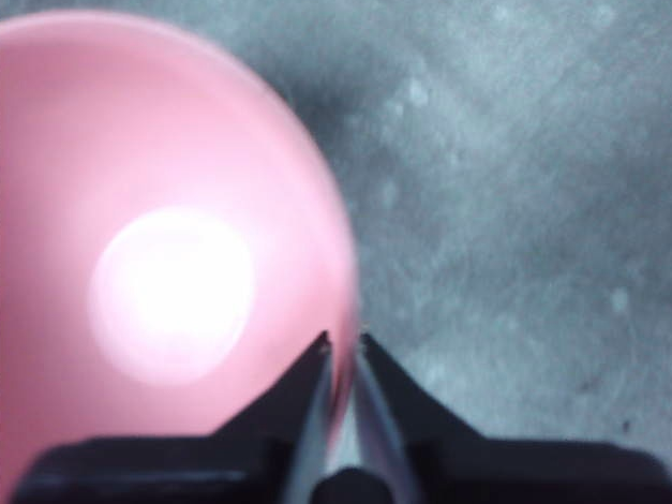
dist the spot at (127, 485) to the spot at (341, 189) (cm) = 17.3
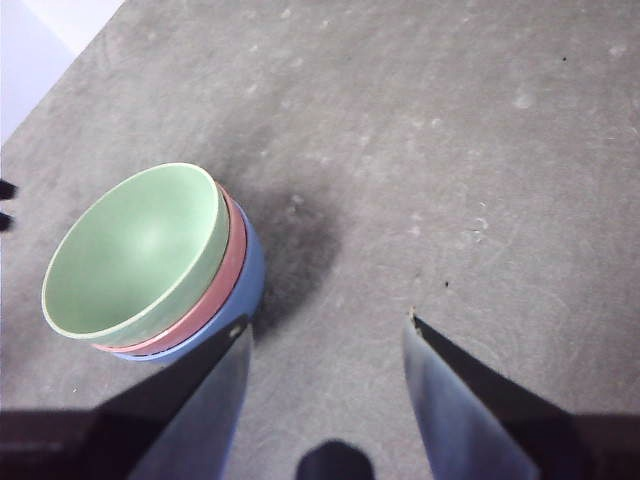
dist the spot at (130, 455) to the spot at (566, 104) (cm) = 41.2
